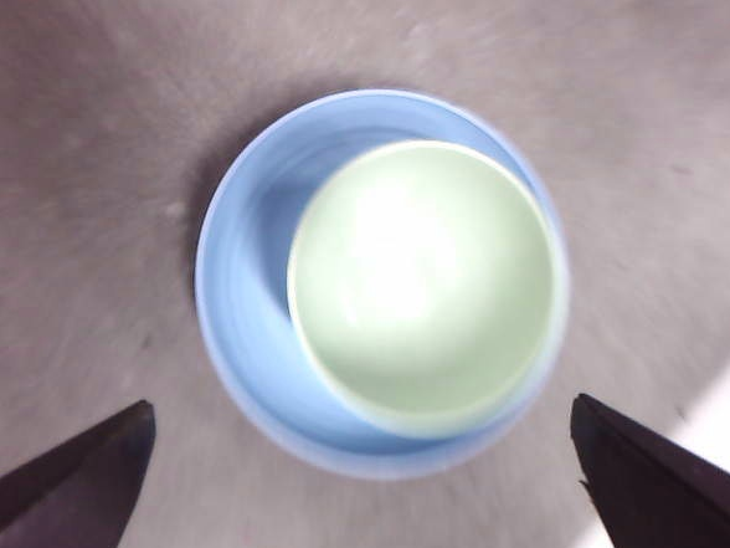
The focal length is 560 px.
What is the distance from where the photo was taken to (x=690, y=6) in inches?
15.21

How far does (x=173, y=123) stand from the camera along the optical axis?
0.968 feet

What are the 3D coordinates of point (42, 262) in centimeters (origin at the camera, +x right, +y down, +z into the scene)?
(-15.6, -0.5, 27.4)

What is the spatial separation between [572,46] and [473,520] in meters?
0.296

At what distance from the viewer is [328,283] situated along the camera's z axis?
0.289 m

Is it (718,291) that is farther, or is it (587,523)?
(718,291)

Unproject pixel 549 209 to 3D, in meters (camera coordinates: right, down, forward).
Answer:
(0.114, -0.040, 0.350)

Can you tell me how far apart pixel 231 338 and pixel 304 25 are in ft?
0.583

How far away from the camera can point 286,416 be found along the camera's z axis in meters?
0.282

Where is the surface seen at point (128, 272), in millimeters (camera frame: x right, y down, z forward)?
(-119, -1, 284)

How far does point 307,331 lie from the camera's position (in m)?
0.255

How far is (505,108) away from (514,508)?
239mm

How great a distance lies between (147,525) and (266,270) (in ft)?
0.453

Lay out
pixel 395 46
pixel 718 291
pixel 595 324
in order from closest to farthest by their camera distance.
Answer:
pixel 395 46, pixel 595 324, pixel 718 291

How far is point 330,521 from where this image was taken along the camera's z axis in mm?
301

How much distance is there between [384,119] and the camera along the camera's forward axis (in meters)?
0.310

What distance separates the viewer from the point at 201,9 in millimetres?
302

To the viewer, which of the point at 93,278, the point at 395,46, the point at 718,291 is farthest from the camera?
the point at 718,291

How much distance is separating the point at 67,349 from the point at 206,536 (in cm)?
11.5

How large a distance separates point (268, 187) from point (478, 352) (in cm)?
14.0

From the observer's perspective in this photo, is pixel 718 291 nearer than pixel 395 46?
No

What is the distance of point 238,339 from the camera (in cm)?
28.2

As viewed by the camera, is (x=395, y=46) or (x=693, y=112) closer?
(x=395, y=46)
